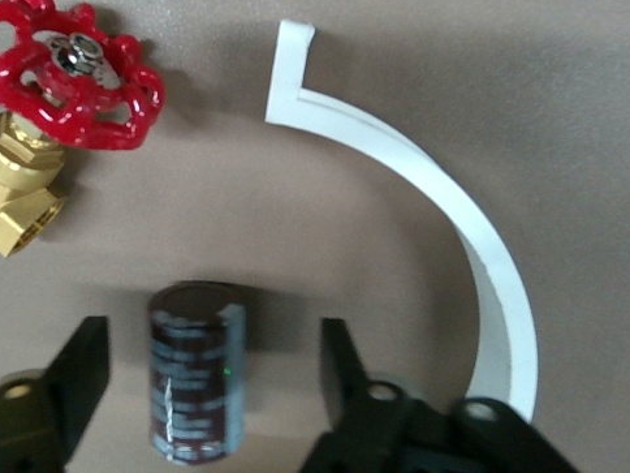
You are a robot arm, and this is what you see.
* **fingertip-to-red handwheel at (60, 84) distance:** 10.0 cm
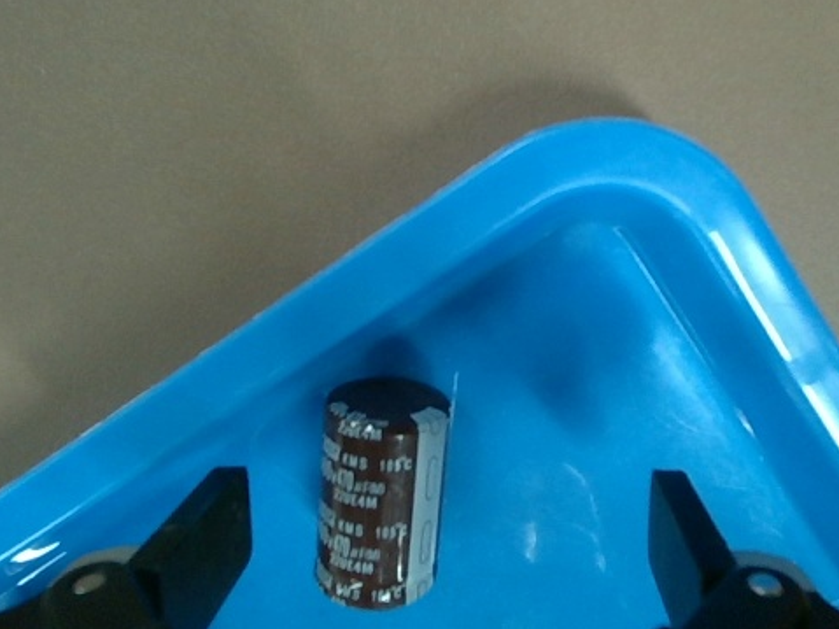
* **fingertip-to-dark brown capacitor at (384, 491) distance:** 2.3 cm
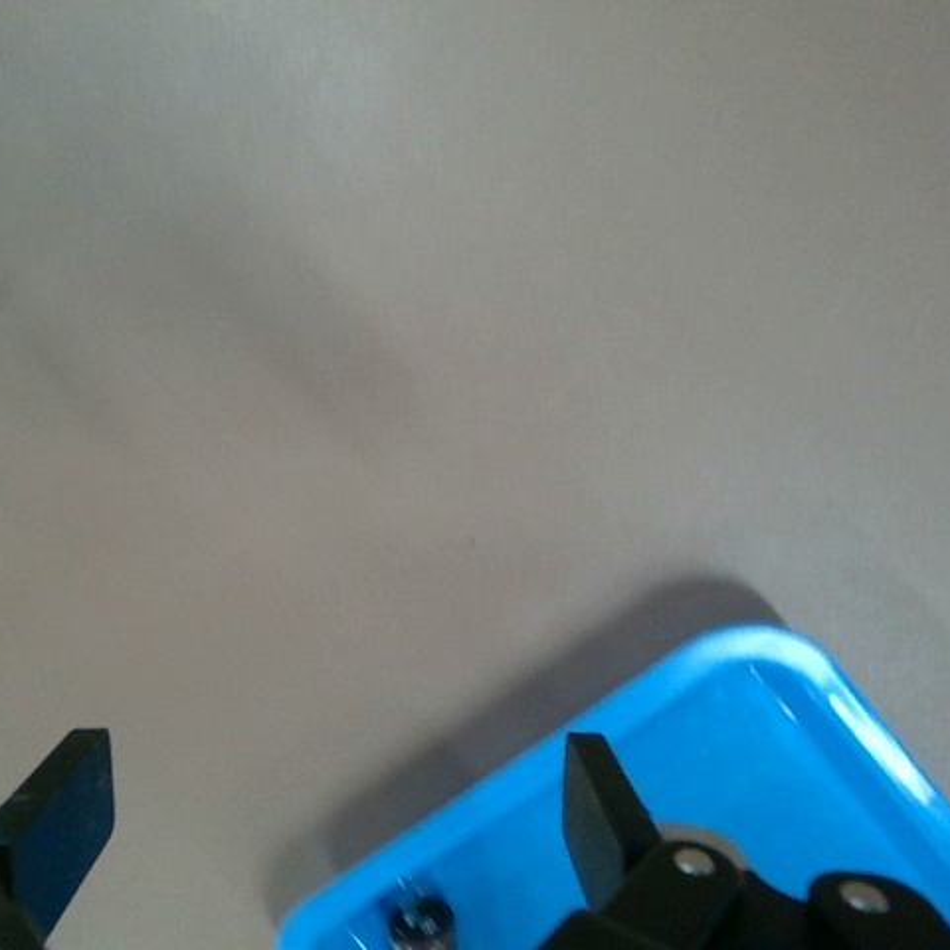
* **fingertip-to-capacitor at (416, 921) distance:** 20.7 cm
